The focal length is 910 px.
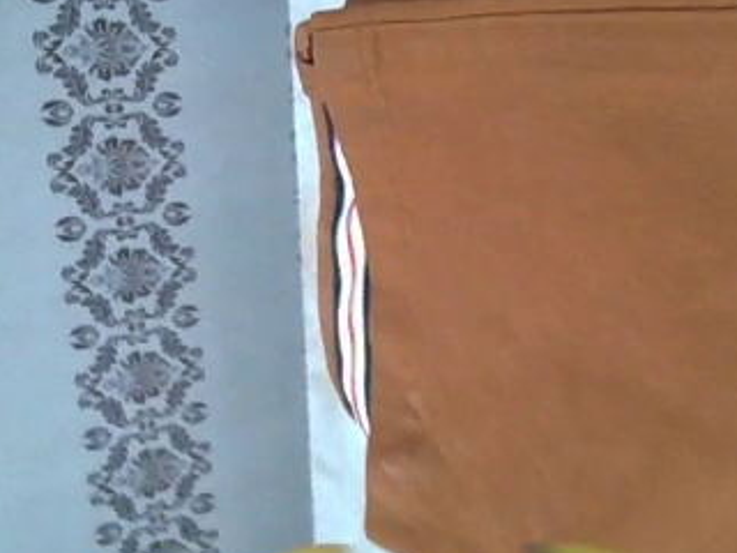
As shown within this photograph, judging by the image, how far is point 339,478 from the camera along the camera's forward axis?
477 mm

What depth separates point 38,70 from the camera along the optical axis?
17.87 inches

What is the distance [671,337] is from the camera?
0.206 meters

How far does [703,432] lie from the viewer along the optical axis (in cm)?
20.4

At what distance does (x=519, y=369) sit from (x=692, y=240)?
7.2 cm

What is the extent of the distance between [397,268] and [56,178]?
0.838ft

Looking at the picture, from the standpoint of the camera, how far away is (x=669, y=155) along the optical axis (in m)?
0.195

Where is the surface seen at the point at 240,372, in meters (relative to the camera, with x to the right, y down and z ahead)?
(-0.075, 0.056, 0.549)

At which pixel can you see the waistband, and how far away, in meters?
(353, 293), 0.312 meters

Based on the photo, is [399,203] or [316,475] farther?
[316,475]

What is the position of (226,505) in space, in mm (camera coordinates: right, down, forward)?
(-86, 140, 569)

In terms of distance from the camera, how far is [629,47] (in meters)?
0.195

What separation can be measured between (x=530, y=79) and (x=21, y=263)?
33.7cm

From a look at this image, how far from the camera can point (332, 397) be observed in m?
0.468

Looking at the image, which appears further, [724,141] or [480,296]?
[480,296]

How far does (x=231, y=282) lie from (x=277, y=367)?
0.063 metres

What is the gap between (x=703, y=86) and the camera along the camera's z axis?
7.21 inches

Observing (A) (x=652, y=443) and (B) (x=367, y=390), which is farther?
(B) (x=367, y=390)
